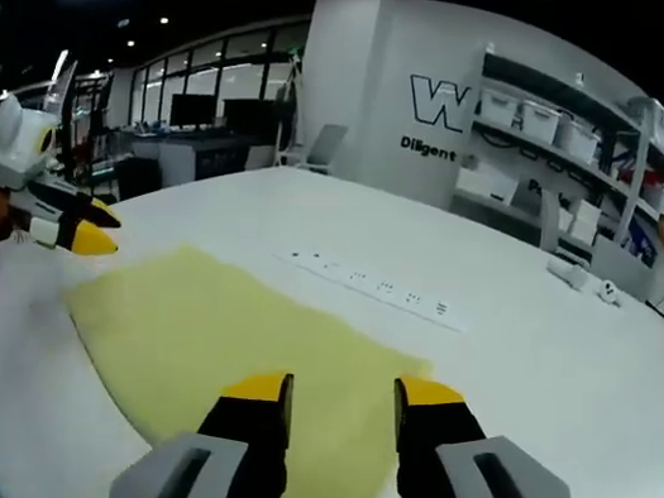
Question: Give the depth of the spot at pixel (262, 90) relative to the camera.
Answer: Roughly 3.22m.

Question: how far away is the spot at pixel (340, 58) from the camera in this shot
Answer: Roughly 2.04m.

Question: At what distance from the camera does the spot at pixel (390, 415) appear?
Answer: Roughly 0.18m.

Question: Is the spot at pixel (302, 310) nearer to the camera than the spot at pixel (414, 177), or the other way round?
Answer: The spot at pixel (302, 310).

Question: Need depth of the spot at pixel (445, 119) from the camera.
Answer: Roughly 2.08m.

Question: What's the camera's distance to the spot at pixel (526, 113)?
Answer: Roughly 1.30m.

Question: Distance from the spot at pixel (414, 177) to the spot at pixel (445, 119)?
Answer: Roughly 0.65m.

